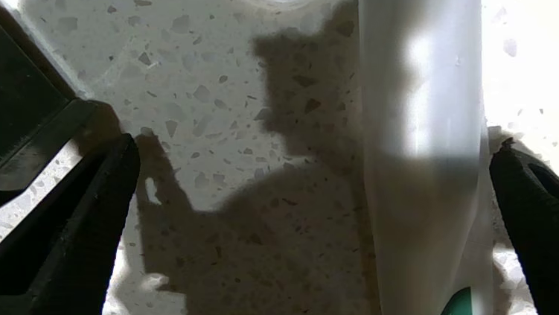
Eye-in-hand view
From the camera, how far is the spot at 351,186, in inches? 5.5 inches
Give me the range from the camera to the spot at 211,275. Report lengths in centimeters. 15.6 centimeters
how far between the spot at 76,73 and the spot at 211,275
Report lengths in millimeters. 73 millimeters
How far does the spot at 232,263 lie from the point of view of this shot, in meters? 0.154 meters
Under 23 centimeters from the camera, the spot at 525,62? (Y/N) Y
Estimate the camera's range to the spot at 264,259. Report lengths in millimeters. 152 millimeters
